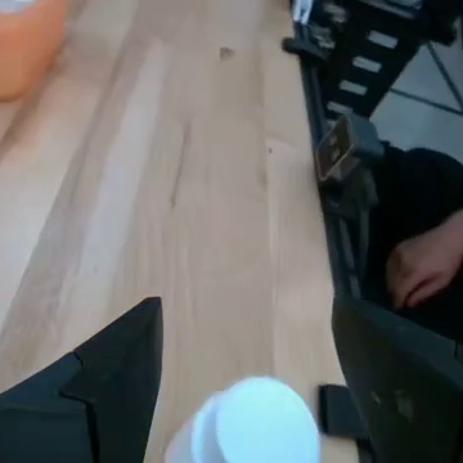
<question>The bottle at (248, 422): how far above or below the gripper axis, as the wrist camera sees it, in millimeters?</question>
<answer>Down 37 mm</answer>
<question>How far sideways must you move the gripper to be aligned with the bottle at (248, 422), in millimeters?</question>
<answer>Right 2 mm</answer>
